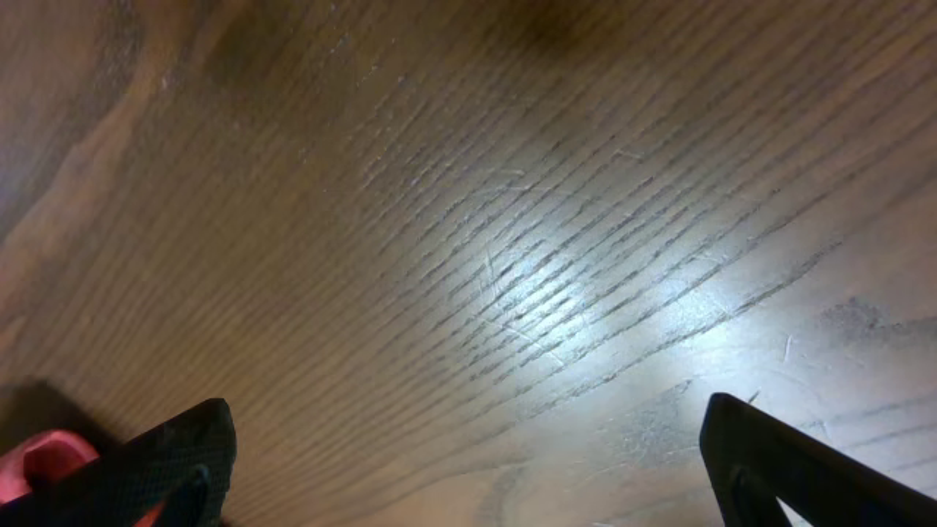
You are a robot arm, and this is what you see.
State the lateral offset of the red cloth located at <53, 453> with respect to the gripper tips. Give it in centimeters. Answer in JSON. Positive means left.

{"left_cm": 19.1}

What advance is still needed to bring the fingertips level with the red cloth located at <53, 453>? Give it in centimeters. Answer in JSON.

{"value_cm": 8.9}

